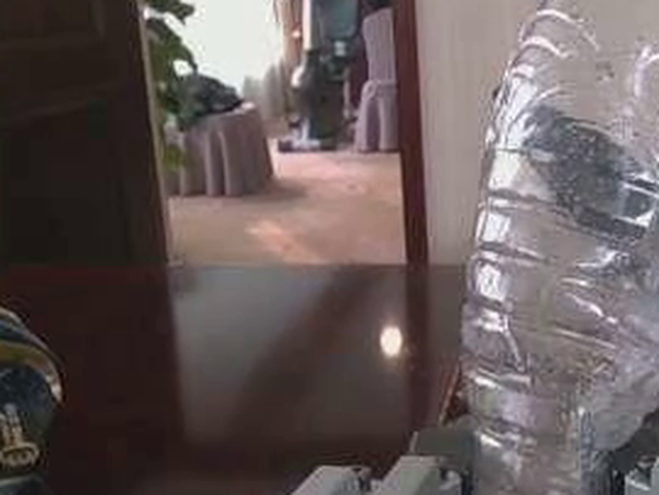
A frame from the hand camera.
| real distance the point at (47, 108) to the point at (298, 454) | 2.072 meters |
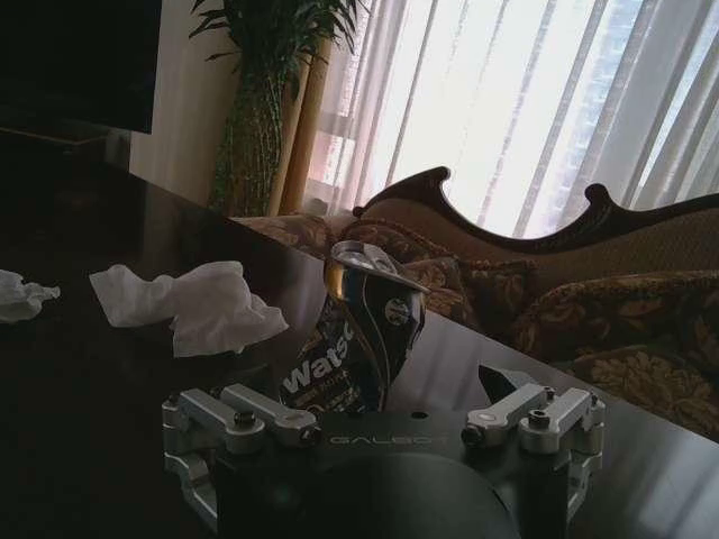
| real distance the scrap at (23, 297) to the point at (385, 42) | 2.438 meters |
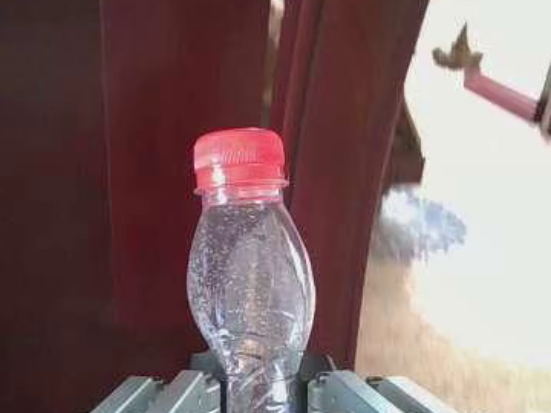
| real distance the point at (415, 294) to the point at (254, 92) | 0.574 meters |
